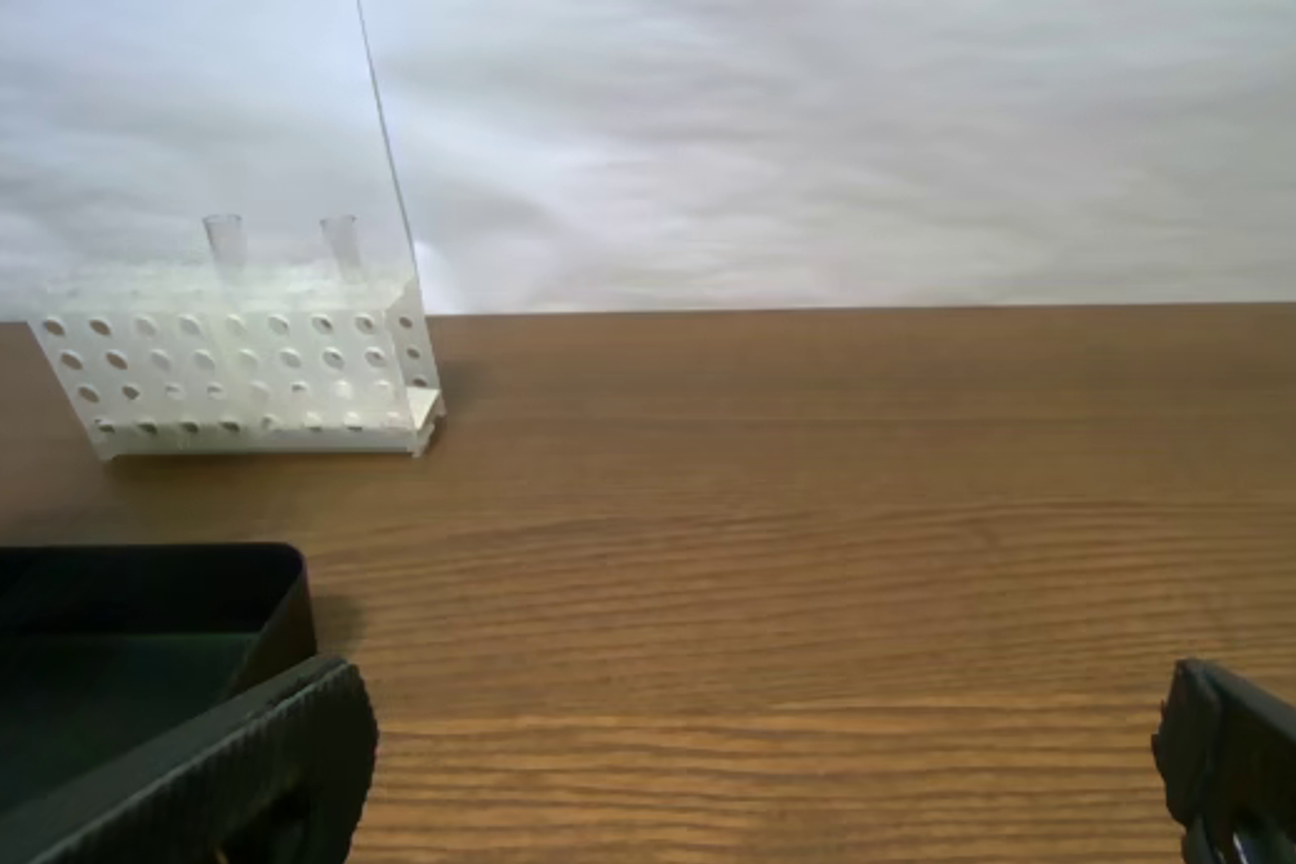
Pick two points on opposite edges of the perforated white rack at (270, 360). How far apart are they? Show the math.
Real size ≈ 19.4 cm
Opposite edges: (41, 340), (425, 334)
Apparent size = √((425 − 41)² + (340 − 334)²) = 384 px
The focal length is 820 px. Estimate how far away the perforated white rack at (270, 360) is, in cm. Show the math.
Depth = focal length × real size / apparent size = 820 × 19.4 / 384 = 41.4 cm
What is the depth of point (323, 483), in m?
0.44
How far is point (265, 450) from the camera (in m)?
0.47
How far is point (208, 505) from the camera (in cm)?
42.2
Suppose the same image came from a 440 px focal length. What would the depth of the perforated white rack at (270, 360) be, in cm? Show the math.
Depth = focal length × real size / apparent size = 440 × 19.4 / 384 = 22.2 cm
